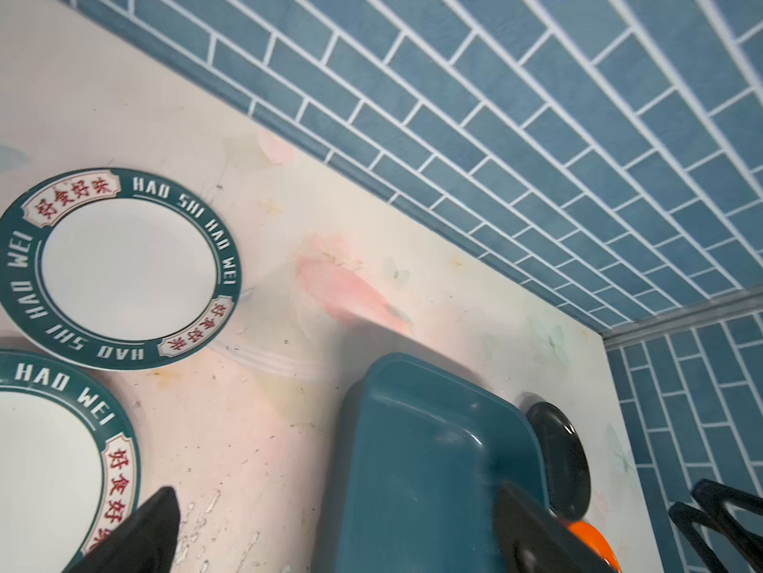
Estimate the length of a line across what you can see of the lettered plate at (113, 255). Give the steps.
Real size ≈ 17.8 cm
Edges: (115, 168), (115, 369)
Apparent size = 369 − 168 = 201 px
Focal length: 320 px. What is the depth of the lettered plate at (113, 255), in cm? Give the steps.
Distance = focal length × real size ÷ apparent size = 320 × 17.8 ÷ 201 = 28.3 cm
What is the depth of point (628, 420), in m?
0.698
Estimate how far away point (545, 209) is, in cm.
51.3
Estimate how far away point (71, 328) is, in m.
0.251
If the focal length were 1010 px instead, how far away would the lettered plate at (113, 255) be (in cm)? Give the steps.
Distance = focal length × real size ÷ apparent size = 1010 × 17.8 ÷ 201 = 89.4 cm
